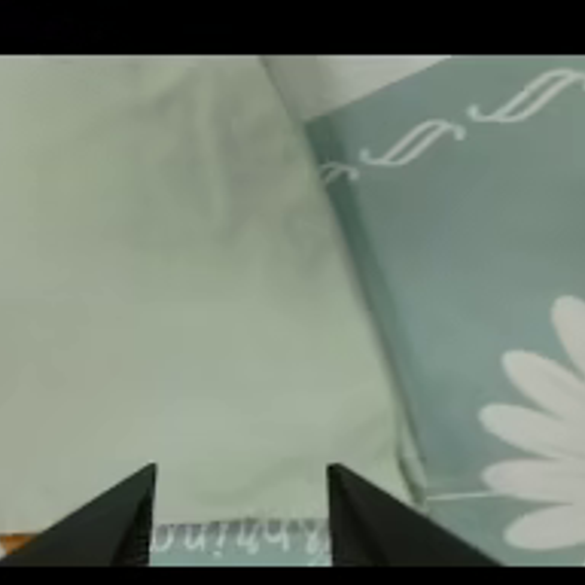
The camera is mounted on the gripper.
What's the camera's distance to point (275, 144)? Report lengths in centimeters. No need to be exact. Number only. 25
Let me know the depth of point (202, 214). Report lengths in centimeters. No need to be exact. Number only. 27
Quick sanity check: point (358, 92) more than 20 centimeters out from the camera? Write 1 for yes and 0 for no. 1
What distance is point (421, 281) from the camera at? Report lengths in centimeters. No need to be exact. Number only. 25
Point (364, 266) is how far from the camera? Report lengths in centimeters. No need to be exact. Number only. 25
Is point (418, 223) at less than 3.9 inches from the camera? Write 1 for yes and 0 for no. 0
